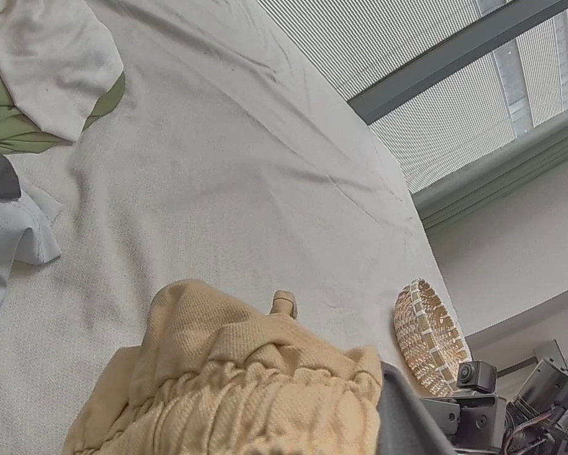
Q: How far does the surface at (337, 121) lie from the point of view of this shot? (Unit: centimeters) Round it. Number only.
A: 102
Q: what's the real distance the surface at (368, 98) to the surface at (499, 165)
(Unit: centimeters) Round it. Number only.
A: 93
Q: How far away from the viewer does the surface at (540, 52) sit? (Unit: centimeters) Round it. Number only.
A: 114
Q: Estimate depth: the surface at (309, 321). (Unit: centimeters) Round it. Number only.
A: 44
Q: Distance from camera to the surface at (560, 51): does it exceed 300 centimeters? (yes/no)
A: no
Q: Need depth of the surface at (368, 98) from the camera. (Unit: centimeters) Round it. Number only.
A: 143
